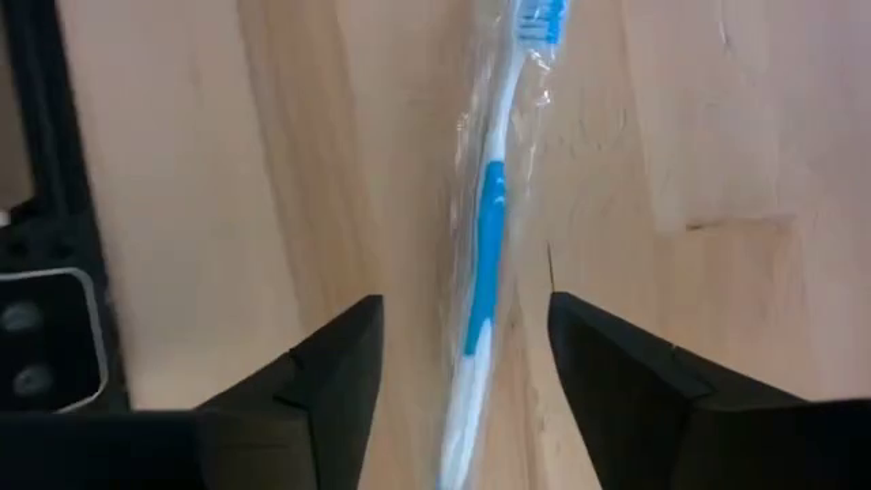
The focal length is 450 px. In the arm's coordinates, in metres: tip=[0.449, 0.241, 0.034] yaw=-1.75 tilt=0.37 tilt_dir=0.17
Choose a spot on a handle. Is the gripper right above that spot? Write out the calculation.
Handle: at (491, 208)
Where the gripper would land: (479, 296)
Gap right in the picture: about 0.003 m
Gap up in the picture: about 0.028 m
Picture right, in the arm's axes = (cos(yaw), sin(yaw)) = (cos(-1.75), sin(-1.75)) = (-0.178, -0.984)
Picture up, in the arm's axes = (-sin(yaw), cos(yaw)) = (0.984, -0.178)
Move = gap right * picture right + gap up * picture up = 0.003 * (-0.178, -0.984) + 0.028 * (0.984, -0.178) = (0.027, -0.008) m
Goal = tip + move = (0.449, 0.241) + (0.027, -0.008) = (0.476, 0.233) m
Length of the move = sqrt(0.027^2 + (-0.008)^2) = 0.028 m
Lined up (within 0.02 m)? 0.028 >= 0.02, so no
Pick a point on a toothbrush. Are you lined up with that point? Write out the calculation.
Toothbrush: at (457, 455)
Where the gripper would land: (479, 296)
Gap right in the picture: about -0.007 m
Gap up in the picture: about -0.054 m
Picture right, in the arm's axes = (cos(yaw), sin(yaw)) = (cos(-1.75), sin(-1.75)) = (-0.178, -0.984)
Picture up, in the arm's axes = (-sin(yaw), cos(yaw)) = (0.984, -0.178)
Move = gap right * picture right + gap up * picture up = -0.007 * (-0.178, -0.984) + (-0.054) * (0.984, -0.178) = (-0.052, 0.017) m
Goal = tip + move = (0.449, 0.241) + (-0.052, 0.017) = (0.397, 0.258) m
Length of the move = sqrt((-0.052)^2 + 0.017^2) = 0.055 m
Lined up (within 0.02 m)? 0.055 >= 0.02, so no
